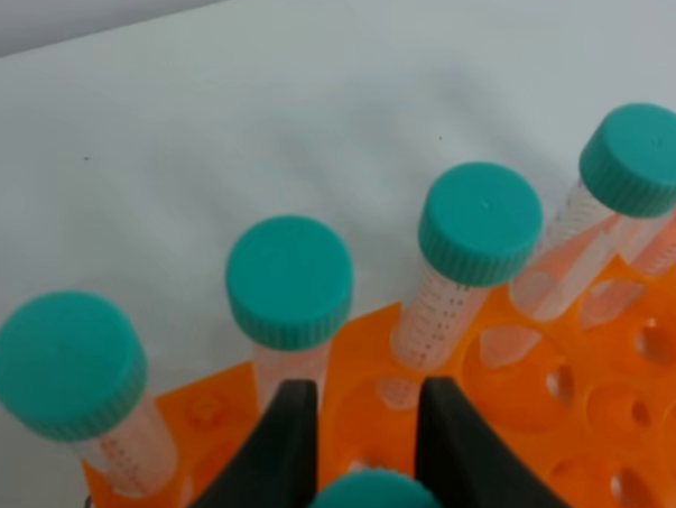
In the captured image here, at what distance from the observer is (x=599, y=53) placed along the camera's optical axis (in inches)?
14.44

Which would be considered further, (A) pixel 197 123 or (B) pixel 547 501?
(A) pixel 197 123

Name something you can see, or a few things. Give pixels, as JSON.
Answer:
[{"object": "test tube", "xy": [372, 502]}, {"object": "rack", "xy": [546, 382]}]

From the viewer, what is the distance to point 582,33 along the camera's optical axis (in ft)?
1.22

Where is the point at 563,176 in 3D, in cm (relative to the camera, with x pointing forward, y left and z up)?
(32.3, -10.6, 3.7)

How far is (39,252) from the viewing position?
0.923 feet

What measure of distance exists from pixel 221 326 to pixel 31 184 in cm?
10.6

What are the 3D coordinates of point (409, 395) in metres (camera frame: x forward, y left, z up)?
(0.185, -0.019, -0.038)

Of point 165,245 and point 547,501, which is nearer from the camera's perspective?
point 547,501

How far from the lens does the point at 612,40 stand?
0.37 m

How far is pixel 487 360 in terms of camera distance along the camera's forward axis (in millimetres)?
195

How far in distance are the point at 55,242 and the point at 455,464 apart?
237mm

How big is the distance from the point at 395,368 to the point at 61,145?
0.20 metres

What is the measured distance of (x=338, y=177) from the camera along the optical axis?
0.31 metres

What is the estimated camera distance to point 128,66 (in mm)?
331

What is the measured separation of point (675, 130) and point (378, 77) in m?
0.21

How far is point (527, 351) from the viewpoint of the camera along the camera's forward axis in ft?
0.65
